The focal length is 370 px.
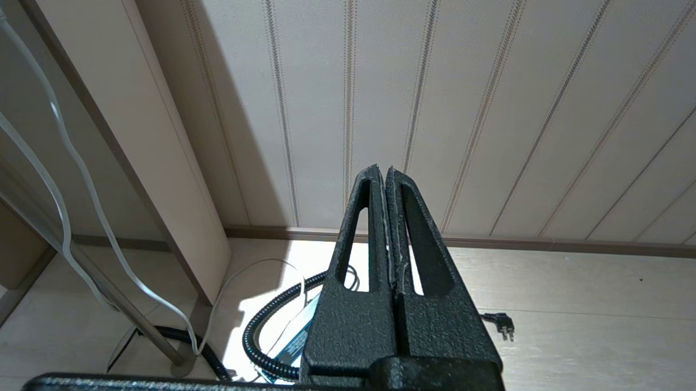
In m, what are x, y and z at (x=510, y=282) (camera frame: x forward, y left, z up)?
(0.838, -0.374, -0.202)

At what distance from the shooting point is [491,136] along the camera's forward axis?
0.669 metres

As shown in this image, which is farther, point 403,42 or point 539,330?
point 539,330

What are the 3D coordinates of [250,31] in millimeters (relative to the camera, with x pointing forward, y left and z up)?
(541, 146, 244)

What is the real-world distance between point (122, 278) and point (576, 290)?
3.396 ft

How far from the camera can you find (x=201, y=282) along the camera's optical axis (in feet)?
2.391

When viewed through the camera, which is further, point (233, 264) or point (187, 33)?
point (233, 264)

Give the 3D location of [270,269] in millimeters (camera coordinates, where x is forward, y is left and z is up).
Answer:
(861, 182, -174)

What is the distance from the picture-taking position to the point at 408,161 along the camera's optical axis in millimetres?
723

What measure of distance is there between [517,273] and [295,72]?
67.0 centimetres

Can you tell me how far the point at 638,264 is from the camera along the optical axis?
86.1 cm

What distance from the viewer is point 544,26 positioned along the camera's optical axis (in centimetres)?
51.9

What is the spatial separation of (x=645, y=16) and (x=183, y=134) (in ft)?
2.411

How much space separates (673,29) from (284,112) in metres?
0.605

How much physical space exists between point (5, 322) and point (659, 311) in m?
1.413

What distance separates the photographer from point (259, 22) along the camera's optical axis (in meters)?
0.532

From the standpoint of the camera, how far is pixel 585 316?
77.9cm

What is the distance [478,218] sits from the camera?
847 millimetres

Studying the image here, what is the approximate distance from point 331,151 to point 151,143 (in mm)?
310

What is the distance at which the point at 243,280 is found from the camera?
33.30 inches
